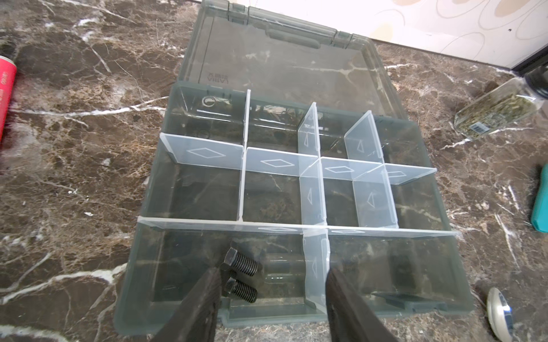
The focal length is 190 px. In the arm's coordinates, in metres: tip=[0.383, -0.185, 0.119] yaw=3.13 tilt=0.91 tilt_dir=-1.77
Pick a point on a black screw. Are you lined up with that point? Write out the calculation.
Black screw: pixel (237, 260)
Going straight down, the gripper lands at: (246, 273)
Offset right in the image ≈ -0.009 m
Offset up in the image ≈ 0.010 m
Image right, in the arm's axes = (cos(yaw), sin(yaw)) = (cos(3.13), sin(3.13)) = (-1.000, 0.012)
Image up, in the arm's axes = (-sin(yaw), cos(yaw)) = (-0.012, -1.000)
Move = offset right × image right + offset up × image up = -0.009 × (-1.000, 0.012) + 0.010 × (-0.012, -1.000) = (0.009, -0.010) m
Goal = tip + move = (0.383, -0.185) + (0.009, -0.010) = (0.392, -0.195) m
Distance to move = √(0.009² + (-0.010)²) = 0.013 m
Lined up (within 0.02 m)? 0.013 < 0.02, so yes
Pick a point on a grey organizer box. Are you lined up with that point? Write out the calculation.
Grey organizer box: pixel (309, 183)
Going straight down, the gripper lands at: (246, 273)
Offset right in the image ≈ 0.058 m
Offset up in the image ≈ 0.078 m
Image right, in the arm's axes = (cos(yaw), sin(yaw)) = (cos(3.13), sin(3.13)) = (-1.000, 0.012)
Image up, in the arm's axes = (-sin(yaw), cos(yaw)) = (-0.012, -1.000)
Move = offset right × image right + offset up × image up = 0.058 × (-1.000, 0.012) + 0.078 × (-0.012, -1.000) = (-0.059, -0.077) m
Goal = tip + move = (0.383, -0.185) + (-0.059, -0.077) = (0.324, -0.262) m
Distance to move = √((-0.059)² + (-0.077)²) = 0.097 m
Lined up (within 0.02 m)? 0.097 ≥ 0.02, so no
